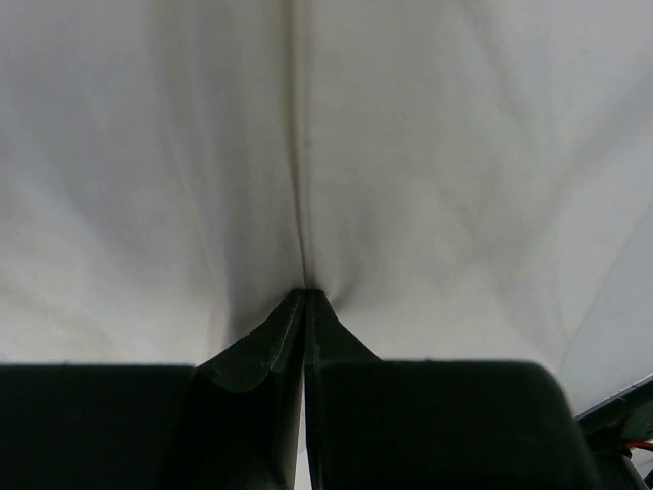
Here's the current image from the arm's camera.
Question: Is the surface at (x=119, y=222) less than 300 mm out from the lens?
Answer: Yes

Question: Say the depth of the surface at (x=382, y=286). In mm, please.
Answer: ~165 mm

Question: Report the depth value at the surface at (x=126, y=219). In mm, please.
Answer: ~131 mm

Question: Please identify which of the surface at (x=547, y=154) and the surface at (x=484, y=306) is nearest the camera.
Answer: The surface at (x=547, y=154)

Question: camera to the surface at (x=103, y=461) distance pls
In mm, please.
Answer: ~29 mm

